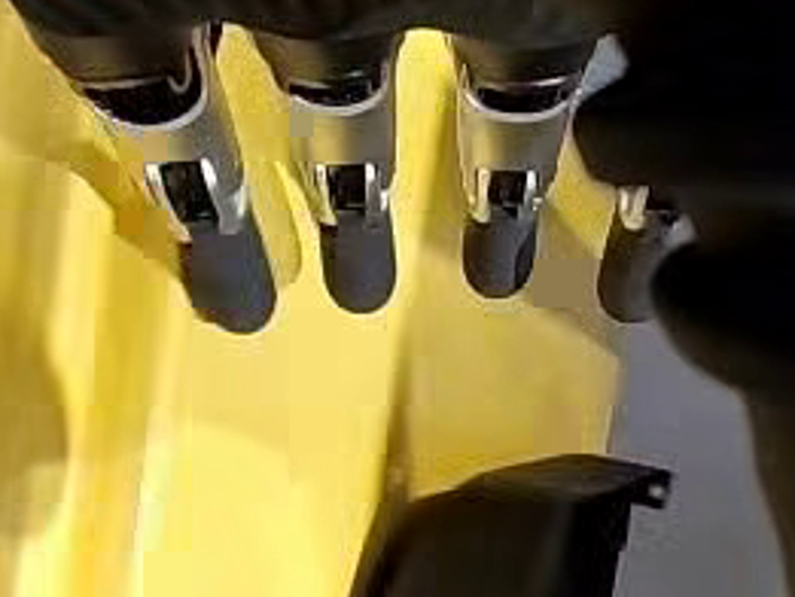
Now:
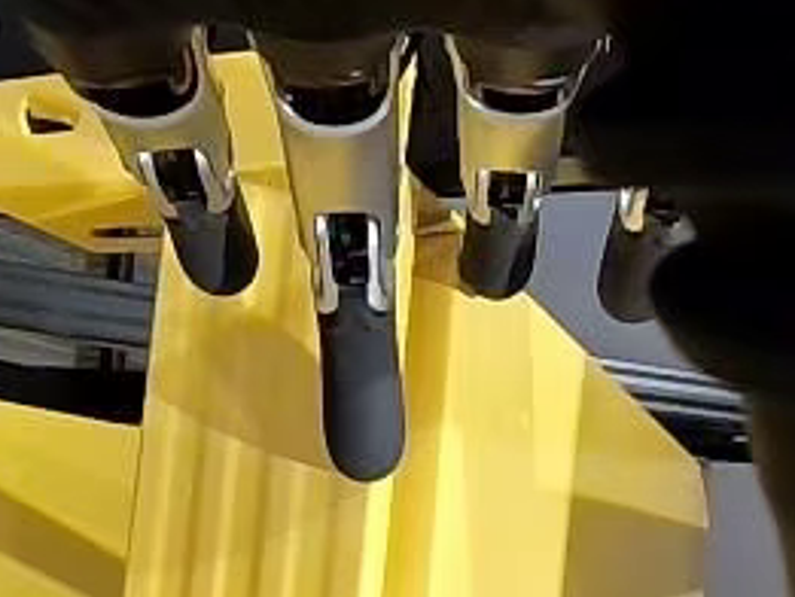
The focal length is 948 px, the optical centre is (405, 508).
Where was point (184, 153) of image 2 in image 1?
on the gripper
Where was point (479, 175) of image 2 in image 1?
on the gripper
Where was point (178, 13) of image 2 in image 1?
on the gripper
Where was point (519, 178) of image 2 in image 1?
on the gripper
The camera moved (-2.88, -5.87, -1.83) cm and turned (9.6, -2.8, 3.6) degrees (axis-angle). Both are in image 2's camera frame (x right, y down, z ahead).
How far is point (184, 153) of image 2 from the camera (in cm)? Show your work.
In image 1: it moves with the camera, so can't triangulate
Depth by eye ~ 11.7 cm
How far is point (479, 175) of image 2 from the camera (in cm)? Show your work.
In image 1: it moves with the camera, so can't triangulate
Depth by eye ~ 13.7 cm
